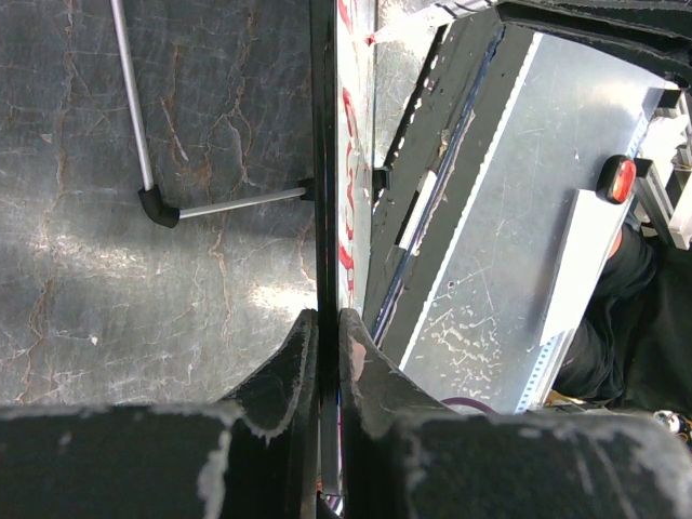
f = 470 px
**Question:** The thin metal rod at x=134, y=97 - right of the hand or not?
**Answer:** nope

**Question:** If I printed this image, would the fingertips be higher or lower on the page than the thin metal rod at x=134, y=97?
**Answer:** lower

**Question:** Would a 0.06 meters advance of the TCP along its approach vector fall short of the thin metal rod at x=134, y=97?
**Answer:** yep

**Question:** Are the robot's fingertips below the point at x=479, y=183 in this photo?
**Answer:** yep

